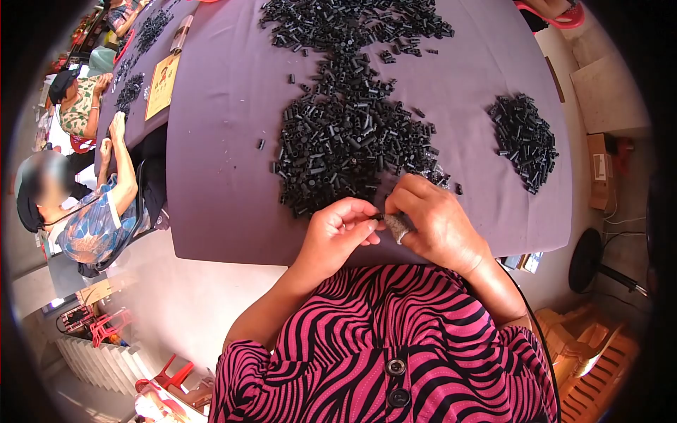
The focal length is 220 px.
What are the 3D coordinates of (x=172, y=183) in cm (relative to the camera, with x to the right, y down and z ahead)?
(-37.5, -9.2, 38.8)

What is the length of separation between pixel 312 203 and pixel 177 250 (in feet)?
1.220

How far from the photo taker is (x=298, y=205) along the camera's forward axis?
0.333m

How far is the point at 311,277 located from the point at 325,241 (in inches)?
1.96

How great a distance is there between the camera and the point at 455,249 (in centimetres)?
21.1

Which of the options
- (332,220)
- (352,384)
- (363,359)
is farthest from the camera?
(332,220)

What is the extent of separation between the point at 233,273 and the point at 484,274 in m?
1.111

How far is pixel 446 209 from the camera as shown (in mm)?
207

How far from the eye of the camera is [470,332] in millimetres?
180

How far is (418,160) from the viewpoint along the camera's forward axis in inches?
11.45

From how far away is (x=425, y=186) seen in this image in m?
0.223

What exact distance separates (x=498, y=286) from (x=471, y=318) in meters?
0.082

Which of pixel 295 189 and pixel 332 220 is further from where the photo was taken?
pixel 295 189

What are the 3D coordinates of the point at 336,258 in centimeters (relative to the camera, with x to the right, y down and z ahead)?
(0.0, 4.2, 25.7)

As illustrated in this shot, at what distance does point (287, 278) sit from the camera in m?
0.278

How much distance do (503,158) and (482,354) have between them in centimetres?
30.1

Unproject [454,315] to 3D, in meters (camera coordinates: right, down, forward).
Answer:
(0.129, 0.100, 0.196)

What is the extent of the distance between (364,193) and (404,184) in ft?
0.287

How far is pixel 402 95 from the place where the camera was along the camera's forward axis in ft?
0.940

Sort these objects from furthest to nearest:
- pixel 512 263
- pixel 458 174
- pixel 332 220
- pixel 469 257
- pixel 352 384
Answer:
1. pixel 512 263
2. pixel 458 174
3. pixel 332 220
4. pixel 469 257
5. pixel 352 384

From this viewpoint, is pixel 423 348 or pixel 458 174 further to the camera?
pixel 458 174

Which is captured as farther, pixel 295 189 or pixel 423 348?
pixel 295 189

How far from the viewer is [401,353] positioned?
184 mm
